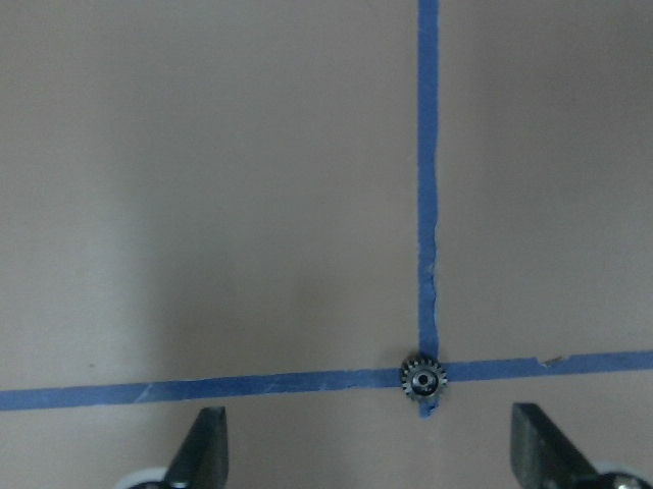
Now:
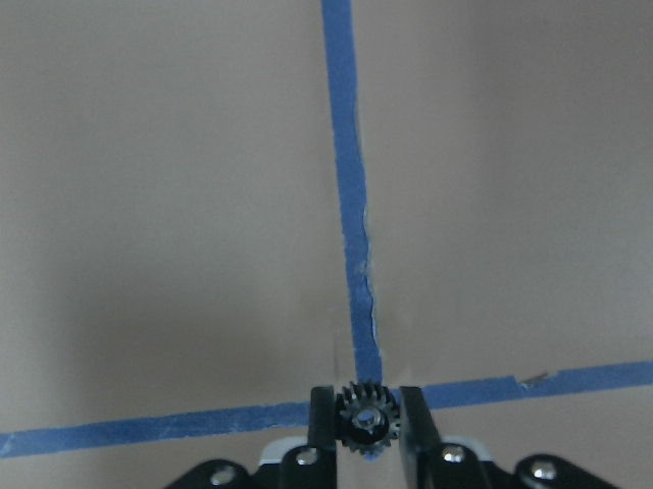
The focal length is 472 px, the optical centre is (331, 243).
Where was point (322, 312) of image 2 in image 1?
[396, 300]
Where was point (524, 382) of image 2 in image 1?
[544, 363]
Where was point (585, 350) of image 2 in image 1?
[591, 341]
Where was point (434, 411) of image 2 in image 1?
[475, 381]
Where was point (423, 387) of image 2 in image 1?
[468, 363]
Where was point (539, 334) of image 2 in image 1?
[557, 326]
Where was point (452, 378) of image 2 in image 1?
[490, 357]
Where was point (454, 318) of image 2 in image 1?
[495, 310]
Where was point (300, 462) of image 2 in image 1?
on the gripper
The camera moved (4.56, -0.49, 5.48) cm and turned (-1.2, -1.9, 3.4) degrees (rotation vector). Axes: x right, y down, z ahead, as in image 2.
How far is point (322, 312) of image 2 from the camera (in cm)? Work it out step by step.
In image 1: (396, 300)
Lens distortion: small
Without the rotation = (396, 300) rotated by (1.2, 1.9, -3.4) degrees = (415, 286)
Parallax in x = 415 - 322 = 93 px
Pixels from centre = 415 - 331 = 84 px
Depth = (focal length * move right - pixels from centre * move ahead) / parallax = (472 * 4.56 - 84 * 5.48) / 93 = (2152.32 - 460.32) / 93 = 1692 / 93 = 18.2 cm
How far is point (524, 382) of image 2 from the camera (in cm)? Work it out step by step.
In image 1: (544, 363)
Lens distortion: small
Without the rotation = (544, 363) rotated by (1.2, 1.9, -3.4) degrees = (569, 341)
Parallax in x = 569 - 524 = 45 px
Pixels from centre = 569 - 331 = 238 px
Depth = (focal length * move right - pixels from centre * move ahead) / parallax = (472 * 4.56 - 238 * 5.48) / 45 = (2152.32 - 1304.24) / 45 = 848.08 / 45 = 18.8 cm
